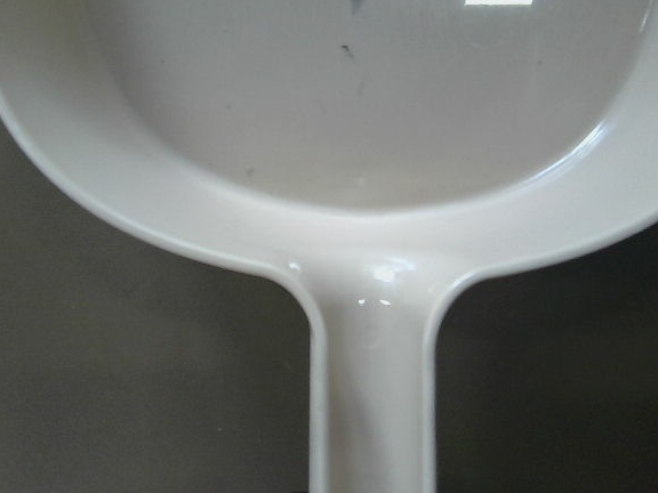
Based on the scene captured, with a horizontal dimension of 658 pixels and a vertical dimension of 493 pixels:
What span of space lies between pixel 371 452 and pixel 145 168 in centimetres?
10.9

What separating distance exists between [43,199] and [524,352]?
0.193 meters

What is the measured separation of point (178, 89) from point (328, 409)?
0.114m

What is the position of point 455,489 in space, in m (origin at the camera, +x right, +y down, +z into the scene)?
(0.052, 0.099, 0.218)

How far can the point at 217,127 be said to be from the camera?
17.8cm

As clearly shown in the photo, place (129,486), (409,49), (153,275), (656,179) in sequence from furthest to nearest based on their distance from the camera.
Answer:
(129,486)
(153,275)
(409,49)
(656,179)

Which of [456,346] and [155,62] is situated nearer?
[155,62]

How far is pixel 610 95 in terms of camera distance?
176 millimetres

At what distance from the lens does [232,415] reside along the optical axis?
0.712 ft

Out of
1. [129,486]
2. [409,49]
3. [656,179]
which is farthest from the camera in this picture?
[129,486]

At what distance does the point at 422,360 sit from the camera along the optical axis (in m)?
0.137

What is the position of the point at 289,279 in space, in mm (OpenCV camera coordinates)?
(-11, 9, 143)

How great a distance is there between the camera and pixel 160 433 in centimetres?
22.0

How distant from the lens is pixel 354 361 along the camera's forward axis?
137mm

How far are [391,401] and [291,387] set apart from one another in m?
0.086

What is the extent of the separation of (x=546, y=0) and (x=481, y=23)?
2.2 centimetres

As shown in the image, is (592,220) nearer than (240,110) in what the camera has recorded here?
Yes

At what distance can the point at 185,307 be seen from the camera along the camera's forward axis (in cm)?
20.7

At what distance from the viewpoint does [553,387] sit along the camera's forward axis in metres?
0.208

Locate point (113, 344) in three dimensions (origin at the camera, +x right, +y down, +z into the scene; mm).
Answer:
(-86, 39, 212)

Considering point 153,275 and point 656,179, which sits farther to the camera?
point 153,275

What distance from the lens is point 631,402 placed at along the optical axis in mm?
208

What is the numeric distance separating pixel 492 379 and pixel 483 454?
3.3cm
